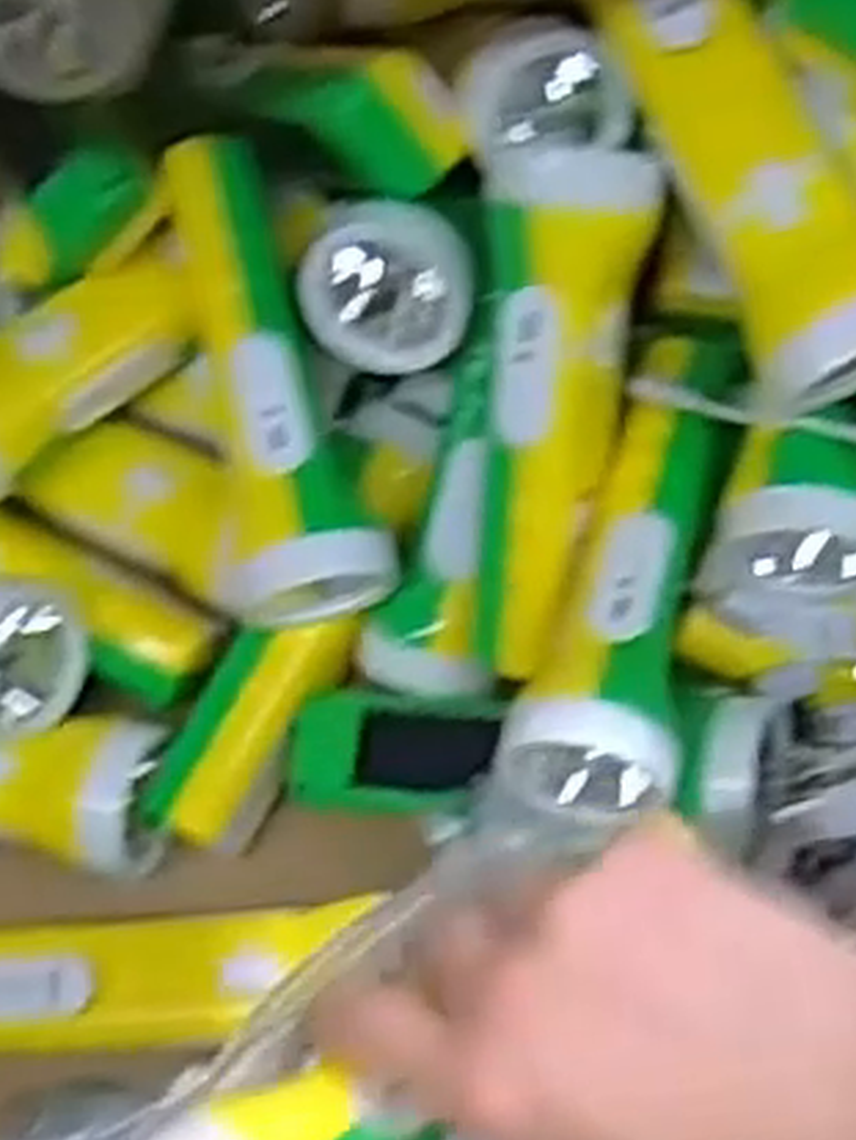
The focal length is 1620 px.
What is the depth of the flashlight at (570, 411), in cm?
51.0
